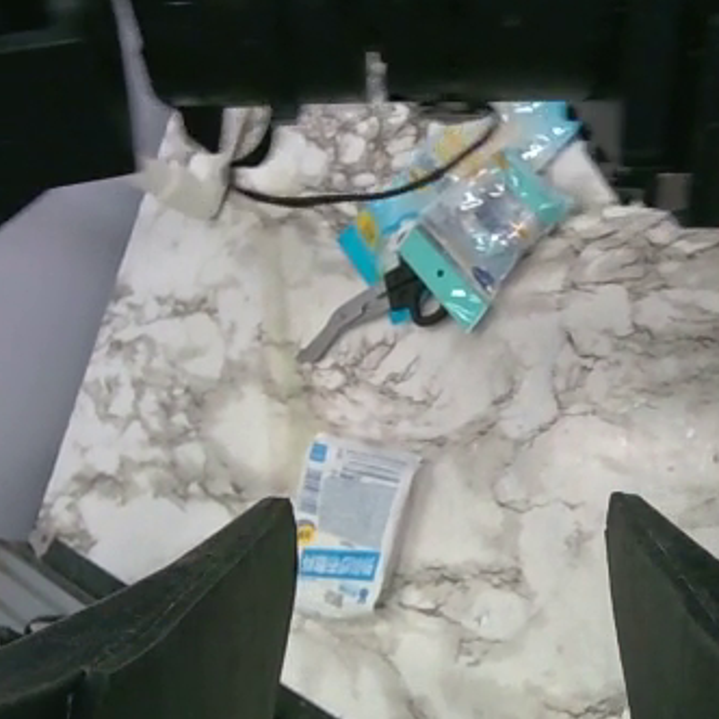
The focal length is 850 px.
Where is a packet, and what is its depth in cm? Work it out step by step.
Position in the image: (356, 486)
Edge pixels: (320, 614), (366, 447)
Apparent span = √((366 − 320)² + (614 − 447)²) = 173 px
Real span ≈ 10.1 cm
Distance = focal length × real span / apparent span = 850 × 10.1 / 173 = 49.6 cm
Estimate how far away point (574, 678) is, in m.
0.406
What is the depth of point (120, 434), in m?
0.719
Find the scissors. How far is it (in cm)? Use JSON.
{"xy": [399, 291], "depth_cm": 52.8}
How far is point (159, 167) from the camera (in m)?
0.659
